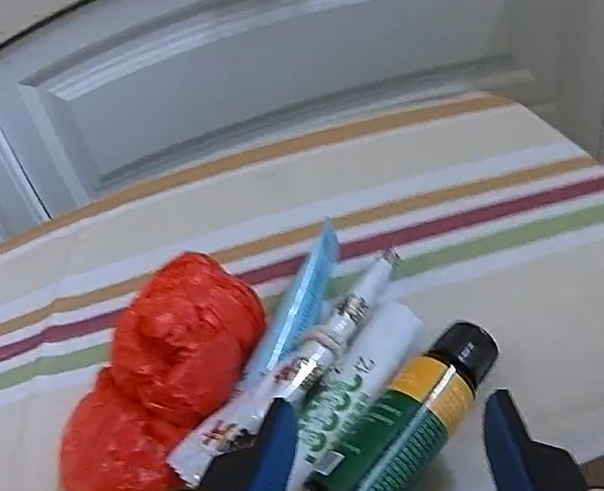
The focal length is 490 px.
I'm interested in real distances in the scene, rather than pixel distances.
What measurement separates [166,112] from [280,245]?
41.5 cm

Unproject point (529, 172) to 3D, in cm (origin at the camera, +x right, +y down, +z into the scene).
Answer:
(11.0, -3.8, 21.9)

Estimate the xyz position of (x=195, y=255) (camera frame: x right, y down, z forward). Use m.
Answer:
(-0.038, 0.003, 0.170)

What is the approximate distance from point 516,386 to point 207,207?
0.186 m

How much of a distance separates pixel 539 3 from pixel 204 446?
0.686 meters

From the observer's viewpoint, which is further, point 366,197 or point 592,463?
point 366,197

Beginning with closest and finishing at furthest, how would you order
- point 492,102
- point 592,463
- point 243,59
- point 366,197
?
point 592,463 < point 366,197 < point 492,102 < point 243,59

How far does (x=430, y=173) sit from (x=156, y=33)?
41.3cm

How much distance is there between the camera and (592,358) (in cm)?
13.5

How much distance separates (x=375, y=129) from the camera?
0.940 ft

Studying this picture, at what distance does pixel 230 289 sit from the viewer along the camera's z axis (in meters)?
0.162

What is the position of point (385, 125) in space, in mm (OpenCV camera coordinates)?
(49, -74, 288)

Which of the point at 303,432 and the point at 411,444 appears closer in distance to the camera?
the point at 411,444

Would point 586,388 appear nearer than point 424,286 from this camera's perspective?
Yes

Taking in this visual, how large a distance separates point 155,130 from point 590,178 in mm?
506

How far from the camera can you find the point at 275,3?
0.515m

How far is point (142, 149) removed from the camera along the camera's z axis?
0.589m

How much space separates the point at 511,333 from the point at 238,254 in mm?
126

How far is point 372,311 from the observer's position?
16.5cm

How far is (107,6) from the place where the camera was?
18.47 inches

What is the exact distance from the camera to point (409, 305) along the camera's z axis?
6.85 inches

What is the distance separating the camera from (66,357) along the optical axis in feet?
0.664

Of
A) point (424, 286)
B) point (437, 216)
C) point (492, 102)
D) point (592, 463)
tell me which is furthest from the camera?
point (492, 102)
